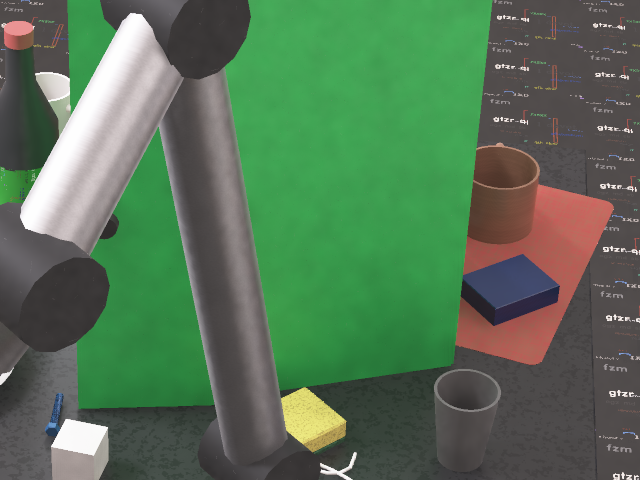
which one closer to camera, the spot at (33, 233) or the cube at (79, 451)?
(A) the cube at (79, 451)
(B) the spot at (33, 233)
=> (B)
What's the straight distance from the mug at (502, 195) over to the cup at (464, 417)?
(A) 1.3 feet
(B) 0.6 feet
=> (A)
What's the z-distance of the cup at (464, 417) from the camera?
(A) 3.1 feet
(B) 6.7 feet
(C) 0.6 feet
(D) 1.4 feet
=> (B)
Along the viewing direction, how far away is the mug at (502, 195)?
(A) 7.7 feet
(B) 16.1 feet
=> (A)
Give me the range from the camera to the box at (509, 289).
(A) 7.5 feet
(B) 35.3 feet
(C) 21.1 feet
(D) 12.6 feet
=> (A)
